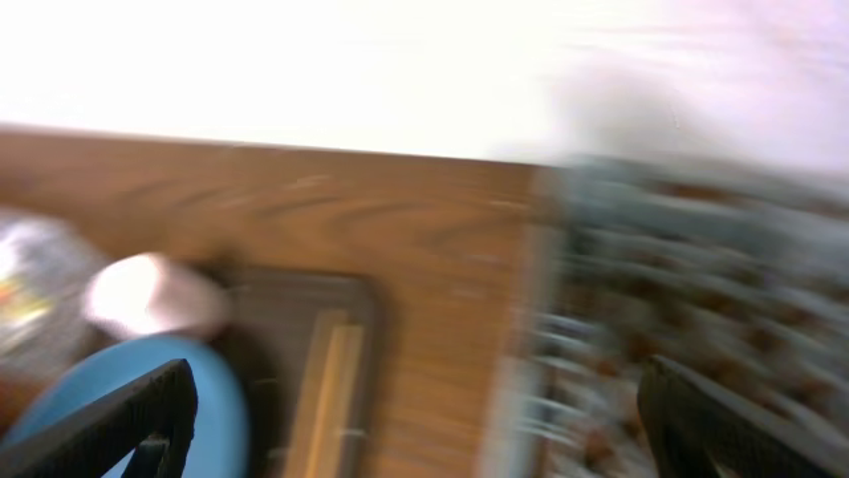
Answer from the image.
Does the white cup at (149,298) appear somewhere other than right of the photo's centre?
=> Yes.
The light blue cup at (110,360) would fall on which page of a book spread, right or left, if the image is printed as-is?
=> Left.
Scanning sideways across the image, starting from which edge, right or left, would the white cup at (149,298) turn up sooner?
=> Left.
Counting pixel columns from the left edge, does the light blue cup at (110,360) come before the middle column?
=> Yes.
